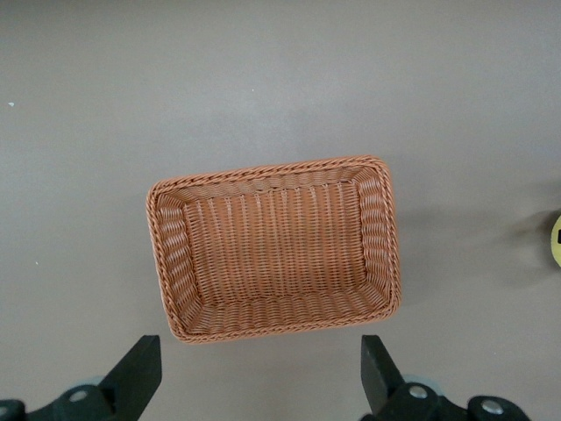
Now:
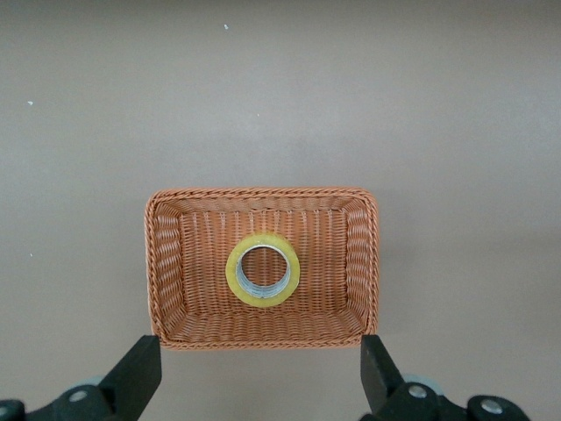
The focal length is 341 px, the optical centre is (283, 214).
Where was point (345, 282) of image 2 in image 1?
[363, 256]
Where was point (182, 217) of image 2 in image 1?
[186, 206]
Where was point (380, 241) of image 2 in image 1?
[396, 208]
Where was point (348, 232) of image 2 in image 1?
[361, 204]
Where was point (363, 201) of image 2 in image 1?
[374, 169]
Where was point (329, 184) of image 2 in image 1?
[335, 155]
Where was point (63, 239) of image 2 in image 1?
[67, 243]
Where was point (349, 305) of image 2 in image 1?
[369, 279]
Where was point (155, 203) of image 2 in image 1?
[156, 195]
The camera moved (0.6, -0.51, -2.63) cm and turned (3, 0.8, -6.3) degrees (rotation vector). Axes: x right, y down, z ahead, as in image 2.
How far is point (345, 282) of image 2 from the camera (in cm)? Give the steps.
Same point in image 1: (363, 256)
Lens distortion: small
With the camera's turn undone = (363, 256) rotated by (-3, -0.8, 6.3) degrees = (353, 282)
Parallax in x = 353 - 345 = 8 px, too small to triangulate
Depth ≈ 57.0 cm
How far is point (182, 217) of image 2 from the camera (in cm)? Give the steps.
Same point in image 1: (186, 206)
Lens distortion: small
With the camera's turn undone = (186, 206) rotated by (-3, -0.8, 6.3) degrees = (181, 213)
Parallax in y = 213 - 217 = -4 px, too small to triangulate
Depth ≈ 55.3 cm
